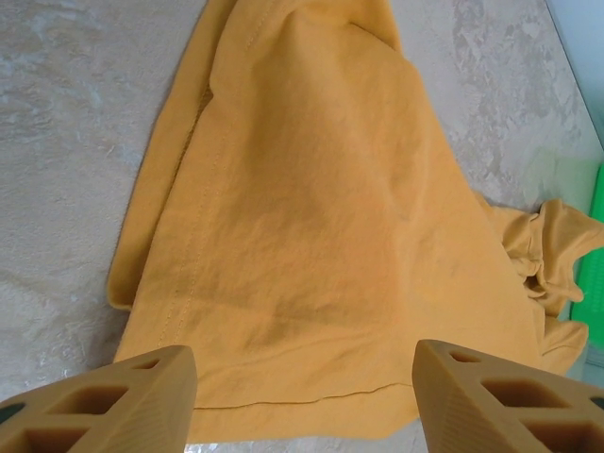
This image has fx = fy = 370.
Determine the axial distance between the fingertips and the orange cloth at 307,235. 10.1 cm
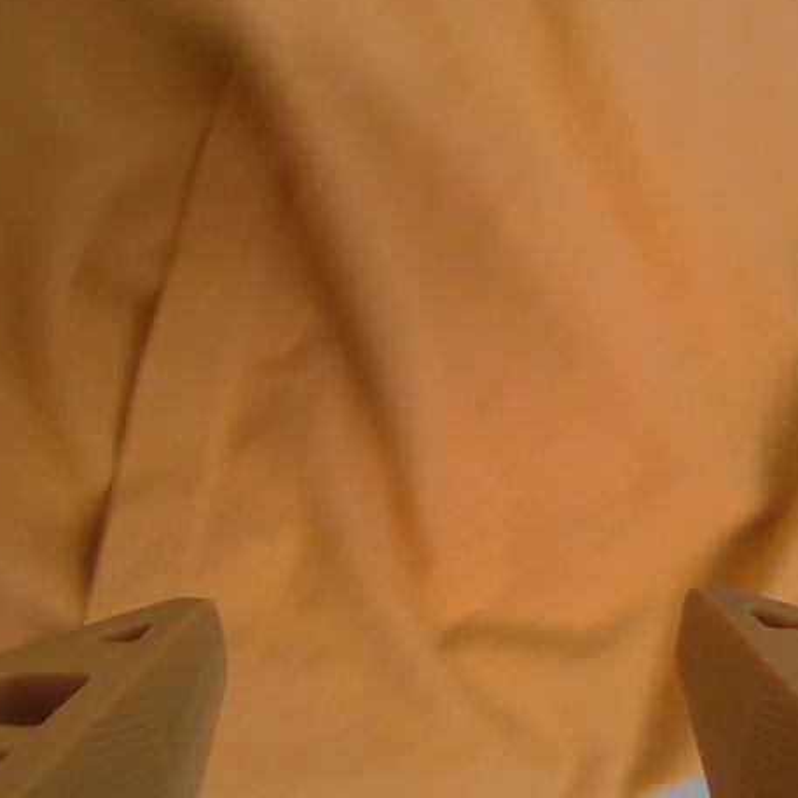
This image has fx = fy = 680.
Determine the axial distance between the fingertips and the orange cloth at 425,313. 11.2 cm
